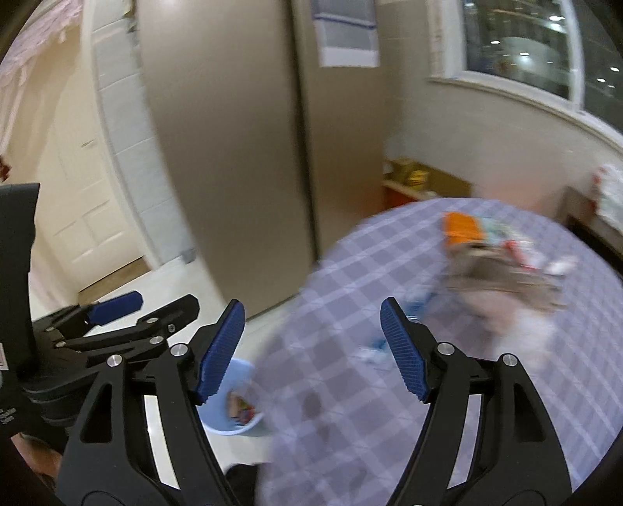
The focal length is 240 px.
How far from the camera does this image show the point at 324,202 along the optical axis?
934mm

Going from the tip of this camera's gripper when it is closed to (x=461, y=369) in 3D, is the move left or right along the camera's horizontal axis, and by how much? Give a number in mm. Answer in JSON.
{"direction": "right", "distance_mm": 48}

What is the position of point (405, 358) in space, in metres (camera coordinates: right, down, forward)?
(0.036, 0.046, 0.080)

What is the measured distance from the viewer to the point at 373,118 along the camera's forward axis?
0.89 metres

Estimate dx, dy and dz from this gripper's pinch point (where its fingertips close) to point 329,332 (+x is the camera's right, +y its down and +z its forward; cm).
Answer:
(1.3, 4.4, 6.7)

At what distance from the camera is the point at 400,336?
0.09m

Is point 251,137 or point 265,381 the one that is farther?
point 251,137

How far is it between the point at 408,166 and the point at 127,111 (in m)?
1.56

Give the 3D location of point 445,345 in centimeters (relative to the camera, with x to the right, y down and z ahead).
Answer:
(4.9, 3.9, 7.3)

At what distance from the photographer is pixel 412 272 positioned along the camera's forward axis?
24.3 centimetres

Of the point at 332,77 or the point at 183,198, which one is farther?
the point at 332,77

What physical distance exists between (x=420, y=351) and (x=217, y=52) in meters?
0.71

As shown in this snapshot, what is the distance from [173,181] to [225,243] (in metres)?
0.28

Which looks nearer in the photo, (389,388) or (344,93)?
(389,388)

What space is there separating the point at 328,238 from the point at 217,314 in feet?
2.08

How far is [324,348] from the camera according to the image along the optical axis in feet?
0.61

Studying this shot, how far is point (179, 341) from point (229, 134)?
916mm

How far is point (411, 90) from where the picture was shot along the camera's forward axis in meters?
1.08

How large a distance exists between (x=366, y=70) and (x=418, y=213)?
0.75m

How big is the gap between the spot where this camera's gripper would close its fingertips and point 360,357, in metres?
0.08

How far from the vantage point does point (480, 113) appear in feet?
2.72

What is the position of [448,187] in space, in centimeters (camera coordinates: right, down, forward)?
(76.6, -30.0, 117.8)

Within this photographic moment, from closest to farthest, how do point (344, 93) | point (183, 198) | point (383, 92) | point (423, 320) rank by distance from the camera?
point (423, 320), point (183, 198), point (344, 93), point (383, 92)

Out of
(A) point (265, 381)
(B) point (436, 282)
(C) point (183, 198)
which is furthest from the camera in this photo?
(C) point (183, 198)

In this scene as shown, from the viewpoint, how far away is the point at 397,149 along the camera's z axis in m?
1.38

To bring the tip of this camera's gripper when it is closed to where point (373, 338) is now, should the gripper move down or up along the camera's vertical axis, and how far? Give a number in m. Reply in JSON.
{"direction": "down", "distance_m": 0.047}

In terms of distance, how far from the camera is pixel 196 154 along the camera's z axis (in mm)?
570
